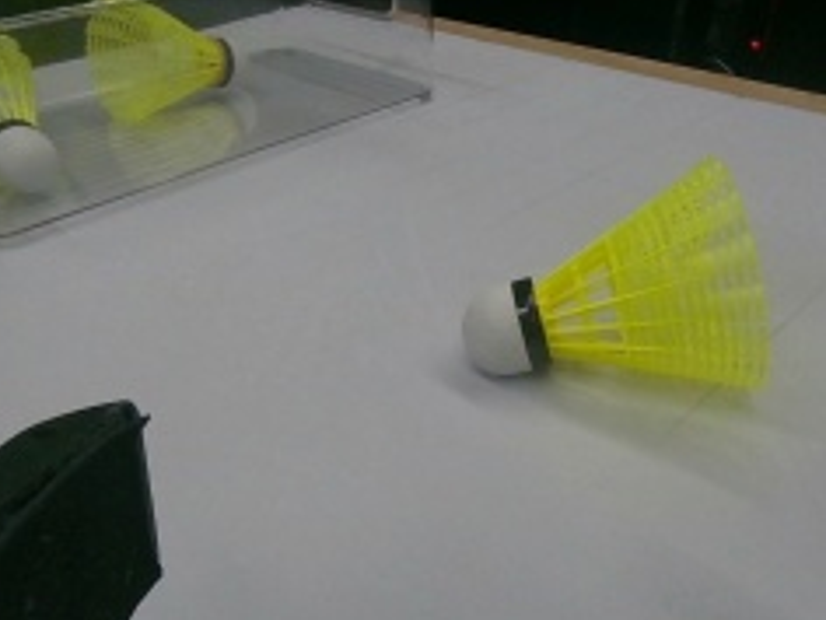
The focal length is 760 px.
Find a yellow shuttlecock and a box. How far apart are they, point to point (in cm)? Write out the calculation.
Yellow shuttlecock: pixel (155, 61), depth: about 30.8 cm
Box: pixel (50, 96), depth: about 28.7 cm
Gap across the image: about 3.9 cm
Depth gap = 30.8 - 28.7 = 2.1 cm
Total distance = sqrt(gap across the image^2 + depth gap^2) = sqrt(3.9^2 + 2.1^2) = 4.4 cm
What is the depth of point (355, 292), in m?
0.27
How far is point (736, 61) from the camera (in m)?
1.62
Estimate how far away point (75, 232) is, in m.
0.31
